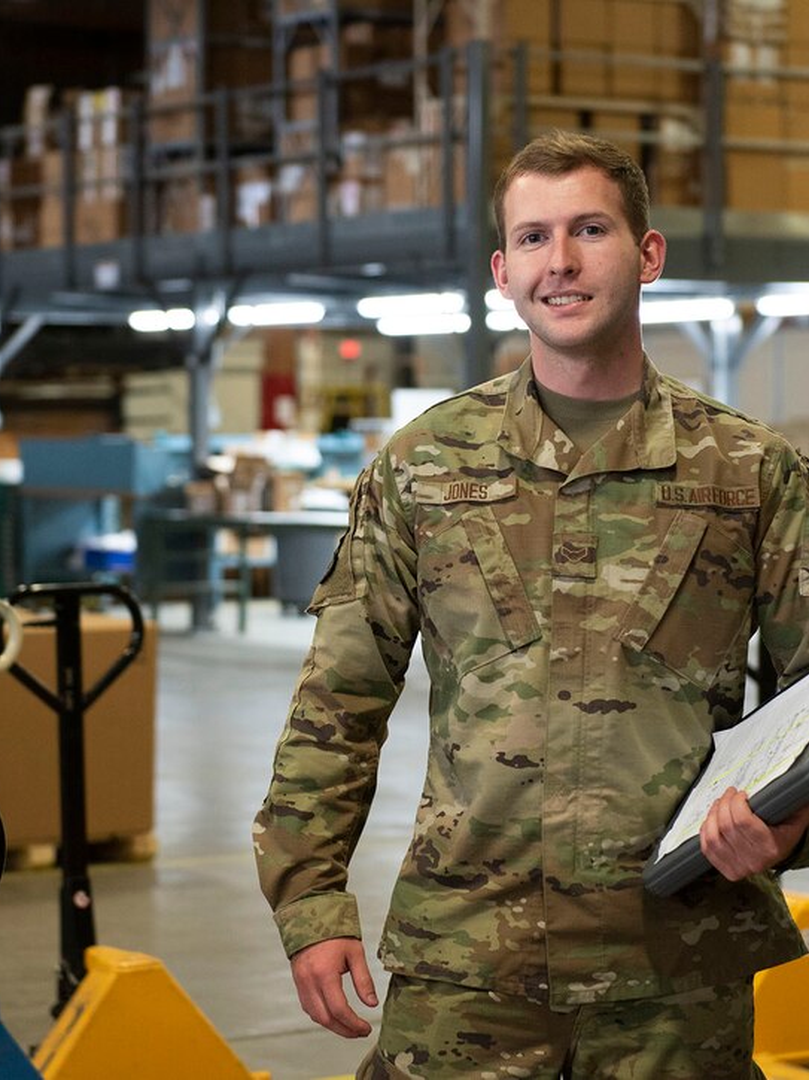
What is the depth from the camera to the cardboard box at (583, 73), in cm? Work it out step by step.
Opposite edges: (558, 73), (609, 73)
Physical size parallel to the image plane ~ 33.8 cm
Size in the image = 609 - 558 = 51 px
Focal length ~ 2120 px
Distance = focal length * physical size / size in the image = 2120 * 33.8 / 51 = 1405.0 cm
